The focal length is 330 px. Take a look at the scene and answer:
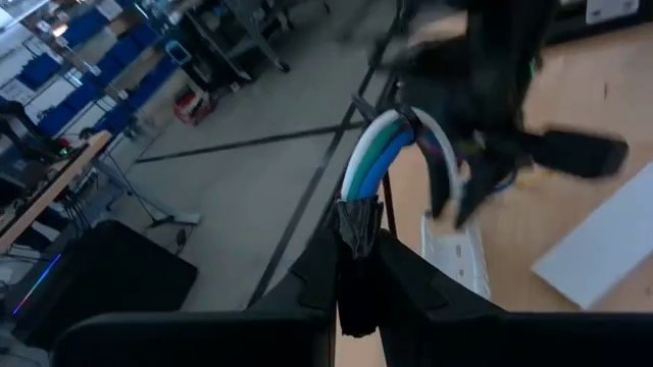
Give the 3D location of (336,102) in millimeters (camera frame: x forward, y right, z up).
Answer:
(2314, 51, 588)

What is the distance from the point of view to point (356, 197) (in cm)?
9.3

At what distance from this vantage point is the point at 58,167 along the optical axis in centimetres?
186.8

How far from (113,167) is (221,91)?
6.289 ft

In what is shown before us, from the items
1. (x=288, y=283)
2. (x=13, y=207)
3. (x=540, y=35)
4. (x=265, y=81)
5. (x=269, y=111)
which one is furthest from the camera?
(x=265, y=81)

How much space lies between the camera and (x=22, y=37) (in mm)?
3442

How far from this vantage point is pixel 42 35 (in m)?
3.52

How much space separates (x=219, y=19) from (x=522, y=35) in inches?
146.19

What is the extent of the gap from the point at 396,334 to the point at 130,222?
3.22 metres

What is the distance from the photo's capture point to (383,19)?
274.7 centimetres

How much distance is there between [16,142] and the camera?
2.36 metres

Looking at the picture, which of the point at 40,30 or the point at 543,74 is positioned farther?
the point at 40,30

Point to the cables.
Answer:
(378,150)

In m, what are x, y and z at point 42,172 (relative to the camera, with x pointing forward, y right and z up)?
(1.997, -1.752, 0.083)

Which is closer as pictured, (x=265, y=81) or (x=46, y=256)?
(x=46, y=256)

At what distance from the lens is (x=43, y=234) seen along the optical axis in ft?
7.09

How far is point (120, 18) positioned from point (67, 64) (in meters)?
0.79

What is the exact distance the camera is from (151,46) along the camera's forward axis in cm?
399.5
